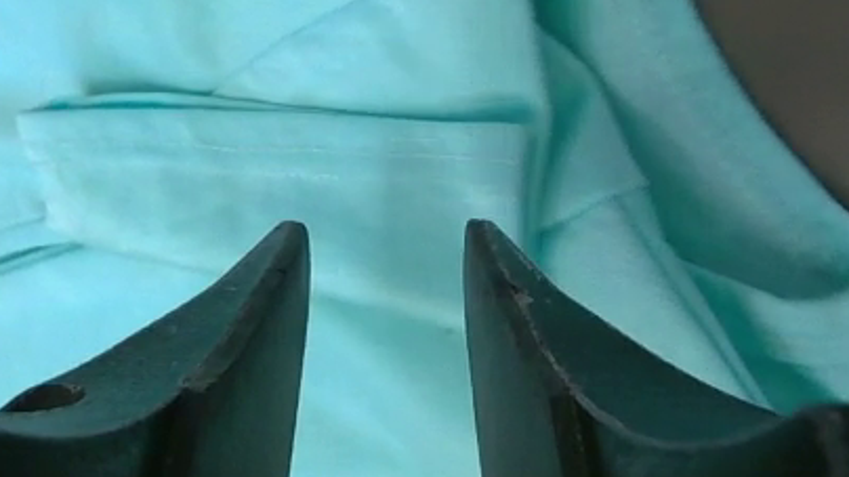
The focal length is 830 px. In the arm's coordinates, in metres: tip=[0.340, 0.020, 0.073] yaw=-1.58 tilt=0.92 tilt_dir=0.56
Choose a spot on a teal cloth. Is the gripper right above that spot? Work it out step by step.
Teal cloth: at (263, 7)
Spot straight below the gripper: (493, 196)
Error right in the image: about -0.075 m
Error up in the image: about 0.040 m
Image right, in the arm's axes = (cos(yaw), sin(yaw)) = (cos(-1.58), sin(-1.58)) = (-0.009, -1.000)
Image up, in the arm's axes = (-sin(yaw), cos(yaw)) = (1.000, -0.009)
Move = error right * image right + error up * image up = -0.075 * (-0.009, -1.000) + 0.040 * (1.000, -0.009) = (0.041, 0.075) m
Goal = tip + move = (0.340, 0.020) + (0.041, 0.075) = (0.381, 0.095) m
Length of the move = sqrt(0.041^2 + 0.075^2) = 0.085 m
Lined up (within 0.02 m)? 0.085 >= 0.02, so no
